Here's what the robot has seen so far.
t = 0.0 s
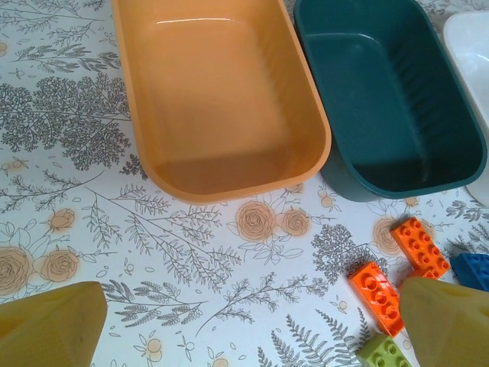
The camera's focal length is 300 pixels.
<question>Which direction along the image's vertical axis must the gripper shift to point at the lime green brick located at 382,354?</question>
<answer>down</answer>
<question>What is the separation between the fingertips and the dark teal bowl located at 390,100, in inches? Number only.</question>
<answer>14.1</answer>
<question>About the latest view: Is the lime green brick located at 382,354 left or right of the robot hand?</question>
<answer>right</answer>
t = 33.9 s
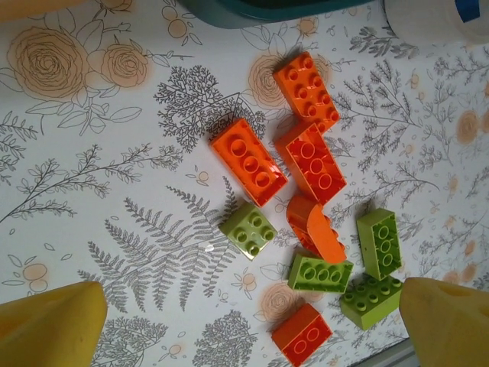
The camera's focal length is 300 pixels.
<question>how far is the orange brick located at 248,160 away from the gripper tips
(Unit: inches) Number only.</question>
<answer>5.7</answer>
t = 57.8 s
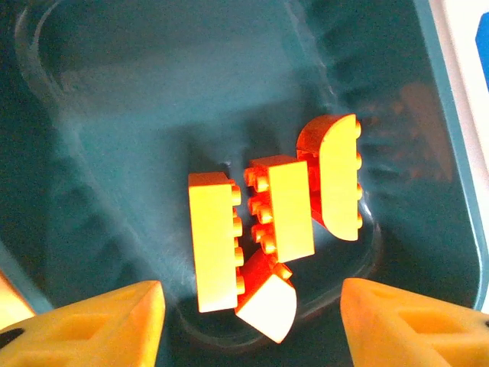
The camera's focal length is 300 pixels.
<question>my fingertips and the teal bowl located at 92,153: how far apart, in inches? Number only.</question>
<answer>4.3</answer>
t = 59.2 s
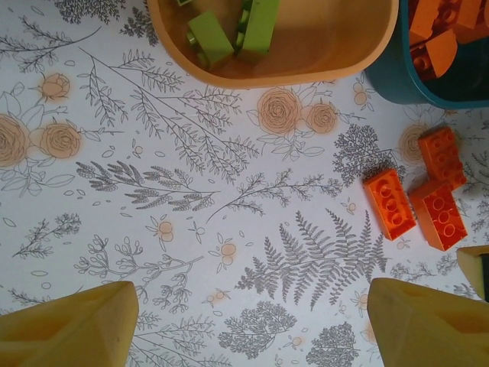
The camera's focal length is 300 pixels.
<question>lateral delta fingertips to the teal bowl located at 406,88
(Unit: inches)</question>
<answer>4.7 to the right</answer>
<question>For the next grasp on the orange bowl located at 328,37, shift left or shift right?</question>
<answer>right</answer>
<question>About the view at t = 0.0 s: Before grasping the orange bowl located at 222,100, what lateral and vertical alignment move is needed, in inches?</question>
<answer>1.2 to the left, 0.5 up</answer>
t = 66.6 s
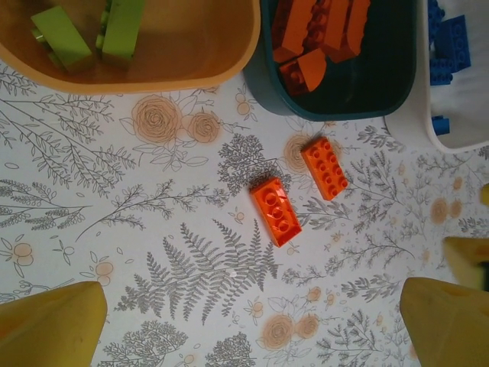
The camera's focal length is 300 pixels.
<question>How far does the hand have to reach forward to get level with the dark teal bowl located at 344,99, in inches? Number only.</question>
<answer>10.2</answer>
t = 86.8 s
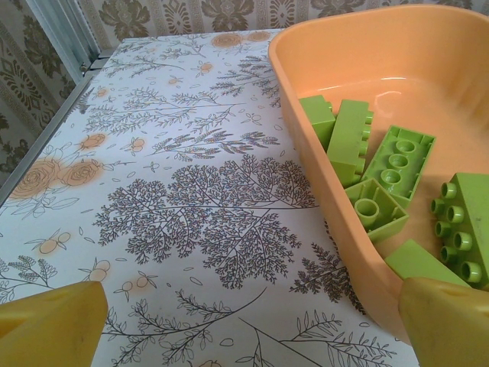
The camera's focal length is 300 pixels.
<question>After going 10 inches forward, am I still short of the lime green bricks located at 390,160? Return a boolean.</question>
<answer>false</answer>
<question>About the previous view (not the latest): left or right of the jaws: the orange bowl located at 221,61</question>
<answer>left</answer>
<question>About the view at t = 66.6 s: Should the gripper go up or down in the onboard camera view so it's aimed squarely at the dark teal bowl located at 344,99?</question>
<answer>up</answer>
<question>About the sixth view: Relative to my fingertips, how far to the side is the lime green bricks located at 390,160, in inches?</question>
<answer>3.7 to the right</answer>
